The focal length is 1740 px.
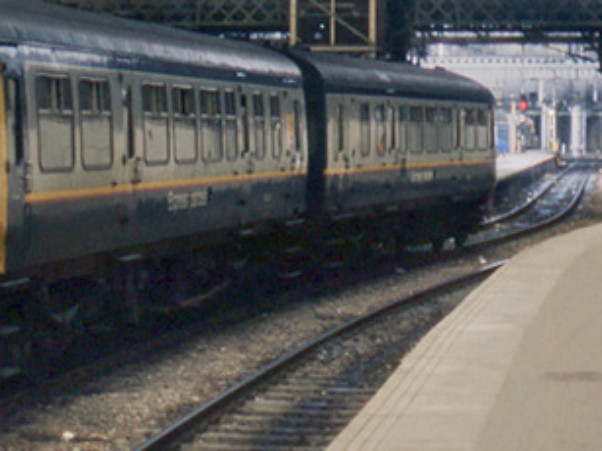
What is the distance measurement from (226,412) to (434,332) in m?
3.54

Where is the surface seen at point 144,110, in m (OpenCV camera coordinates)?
(-1.40, -1.02, 15.43)

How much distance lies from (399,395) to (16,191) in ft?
9.88

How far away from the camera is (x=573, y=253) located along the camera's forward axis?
2628 centimetres

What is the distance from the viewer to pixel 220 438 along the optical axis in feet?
38.9

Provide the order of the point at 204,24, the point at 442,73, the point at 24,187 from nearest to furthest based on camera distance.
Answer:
1. the point at 24,187
2. the point at 442,73
3. the point at 204,24

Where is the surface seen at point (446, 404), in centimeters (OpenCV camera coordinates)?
(94, 116, 1145)

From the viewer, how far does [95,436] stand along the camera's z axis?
1187 centimetres

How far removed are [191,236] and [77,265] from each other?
3480 mm

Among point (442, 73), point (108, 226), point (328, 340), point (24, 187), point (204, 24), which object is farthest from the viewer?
point (204, 24)

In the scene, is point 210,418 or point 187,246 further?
point 187,246

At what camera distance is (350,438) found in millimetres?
10268

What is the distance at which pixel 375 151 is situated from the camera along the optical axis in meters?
25.3

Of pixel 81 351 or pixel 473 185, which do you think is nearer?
pixel 81 351

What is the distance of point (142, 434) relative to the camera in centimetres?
1202

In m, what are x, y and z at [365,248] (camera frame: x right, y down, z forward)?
(0.97, 0.34, 26.57)

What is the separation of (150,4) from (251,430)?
1151 inches

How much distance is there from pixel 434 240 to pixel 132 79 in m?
16.7

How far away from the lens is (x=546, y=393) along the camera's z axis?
11.8 meters

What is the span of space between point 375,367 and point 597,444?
238 inches

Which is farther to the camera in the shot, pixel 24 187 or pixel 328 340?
pixel 328 340

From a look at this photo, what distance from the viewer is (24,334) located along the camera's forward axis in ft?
44.3

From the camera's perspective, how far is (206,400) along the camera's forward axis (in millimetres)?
13543
